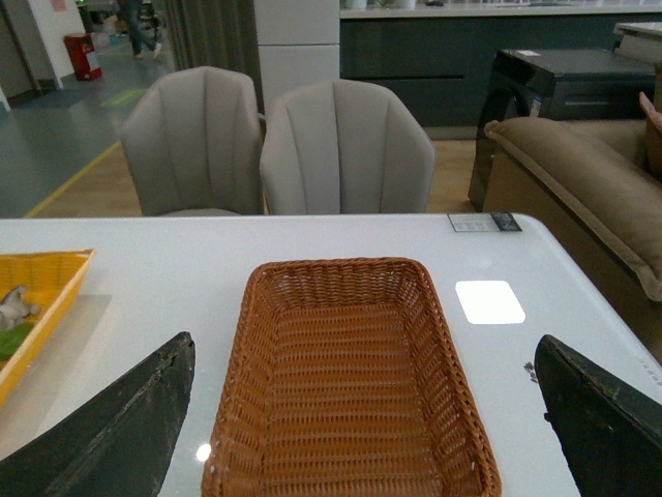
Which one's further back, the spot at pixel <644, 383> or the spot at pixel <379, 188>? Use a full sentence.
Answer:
Between the spot at pixel <644, 383> and the spot at pixel <379, 188>, the one lying at greater depth is the spot at pixel <379, 188>.
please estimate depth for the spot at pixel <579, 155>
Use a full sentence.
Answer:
Seen from the camera, the spot at pixel <579, 155> lies at a depth of 122.6 centimeters.
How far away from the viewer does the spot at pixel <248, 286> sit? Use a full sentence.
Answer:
The camera sees the spot at pixel <248, 286> at a depth of 54.0 centimeters.
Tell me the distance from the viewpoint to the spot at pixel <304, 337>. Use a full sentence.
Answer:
The camera is separated from the spot at pixel <304, 337> by 54.1 centimeters.
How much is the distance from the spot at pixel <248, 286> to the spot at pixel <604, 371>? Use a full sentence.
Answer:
The distance of the spot at pixel <248, 286> from the spot at pixel <604, 371> is about 48.6 centimeters.
